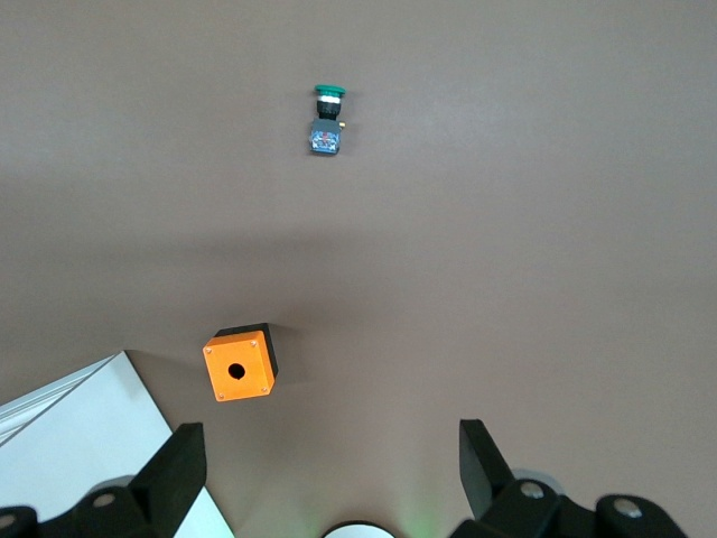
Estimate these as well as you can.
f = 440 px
- Estimate depth: the table at (331,460). [m]
= 0.661
- Please tell me the depth of pixel (384,426) as seen from the camera. [m]
= 0.645
- What depth does the camera see pixel (499,360) at, in m?
= 0.618
